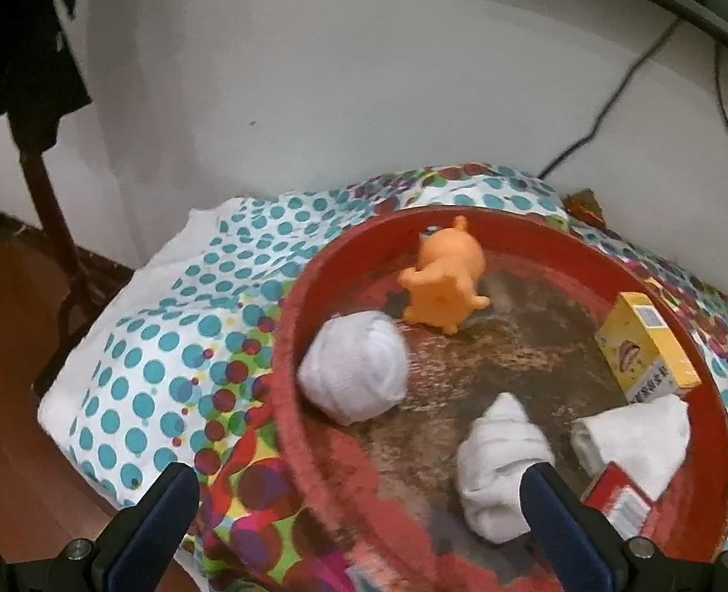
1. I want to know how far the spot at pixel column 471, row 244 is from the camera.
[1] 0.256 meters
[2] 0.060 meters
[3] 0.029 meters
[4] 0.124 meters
1
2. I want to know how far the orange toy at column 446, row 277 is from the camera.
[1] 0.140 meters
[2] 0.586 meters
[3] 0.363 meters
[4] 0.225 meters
4
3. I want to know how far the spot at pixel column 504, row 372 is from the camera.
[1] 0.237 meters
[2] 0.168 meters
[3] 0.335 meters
1
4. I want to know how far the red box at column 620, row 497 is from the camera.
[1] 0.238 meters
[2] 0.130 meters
2
